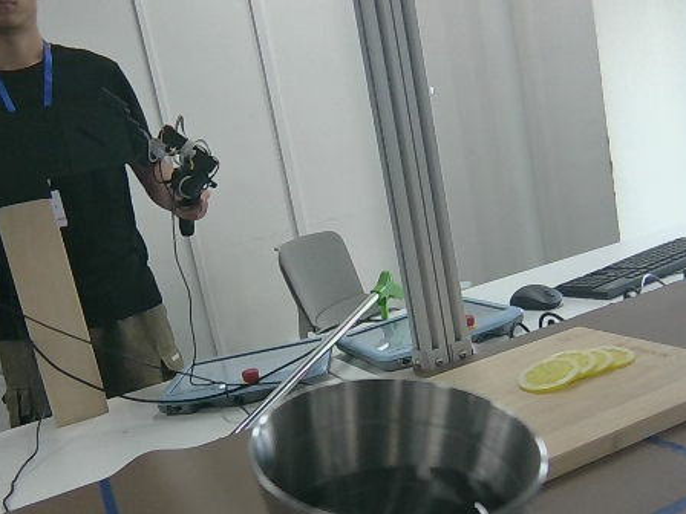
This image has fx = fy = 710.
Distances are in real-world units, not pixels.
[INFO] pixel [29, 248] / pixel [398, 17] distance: 78 centimeters
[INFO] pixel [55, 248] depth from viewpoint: 123 centimeters
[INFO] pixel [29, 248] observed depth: 121 centimeters
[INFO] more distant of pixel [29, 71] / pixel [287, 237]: pixel [287, 237]
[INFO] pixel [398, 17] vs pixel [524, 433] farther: pixel [398, 17]
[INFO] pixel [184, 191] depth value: 136 centimeters
